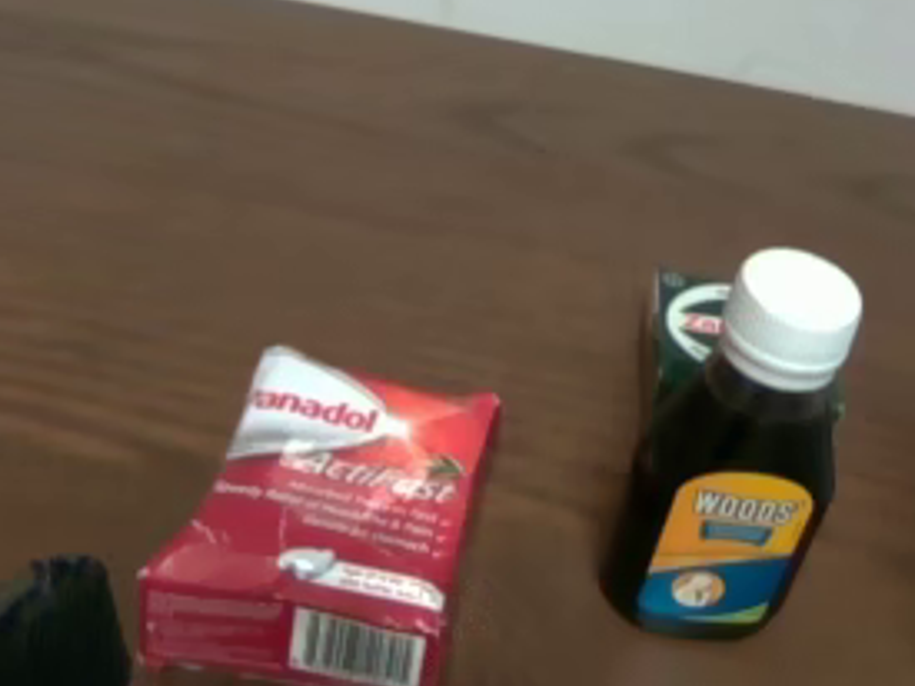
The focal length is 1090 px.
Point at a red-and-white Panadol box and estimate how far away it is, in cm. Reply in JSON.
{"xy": [301, 584], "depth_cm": 24.6}
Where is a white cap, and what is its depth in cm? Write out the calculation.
Position in the image: (793, 304)
Opposite edges: (769, 383), (812, 253)
Span in pixels = √((812 − 769)² + (383 − 253)²) = 137 px
Physical span ≈ 3.2 cm
Distance = focal length × physical span / span in pixels = 1090 × 3.2 / 137 = 25.5 cm
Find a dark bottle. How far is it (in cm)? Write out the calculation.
Position in the image: (736, 454)
Opposite edges: (656, 408), (832, 489)
Span in pixels = √((832 − 656)² + (489 − 408)²) = 194 px
Physical span ≈ 4.8 cm
Distance = focal length × physical span / span in pixels = 1090 × 4.8 / 194 = 27.0 cm
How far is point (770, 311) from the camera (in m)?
0.245
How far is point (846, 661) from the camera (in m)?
0.301
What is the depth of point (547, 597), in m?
0.298
